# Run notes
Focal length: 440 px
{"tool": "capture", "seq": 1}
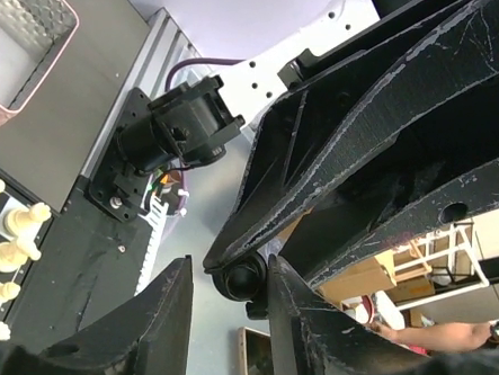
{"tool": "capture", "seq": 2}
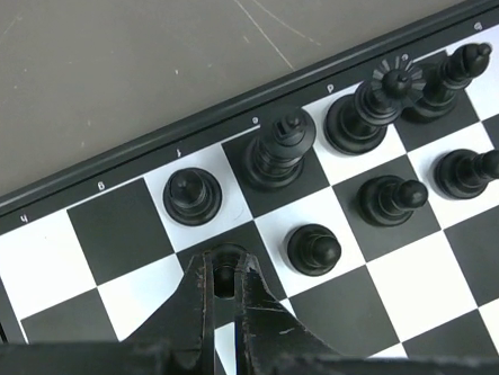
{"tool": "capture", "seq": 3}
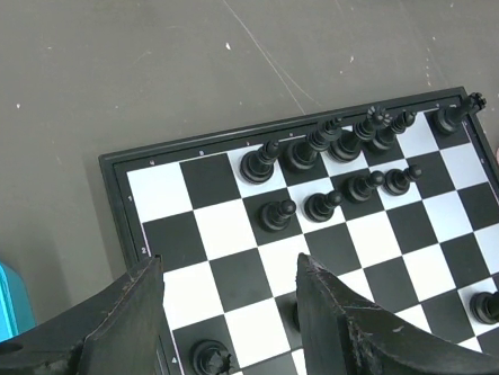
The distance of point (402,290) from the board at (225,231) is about 0.14 m.
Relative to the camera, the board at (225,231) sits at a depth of 0.30 m.
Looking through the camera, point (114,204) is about 0.28 m away.
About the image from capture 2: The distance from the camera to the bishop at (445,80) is 0.17 m.
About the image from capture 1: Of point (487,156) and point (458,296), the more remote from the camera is point (458,296).
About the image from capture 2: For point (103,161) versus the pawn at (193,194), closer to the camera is the pawn at (193,194).
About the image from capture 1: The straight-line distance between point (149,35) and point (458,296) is 3.86 m.
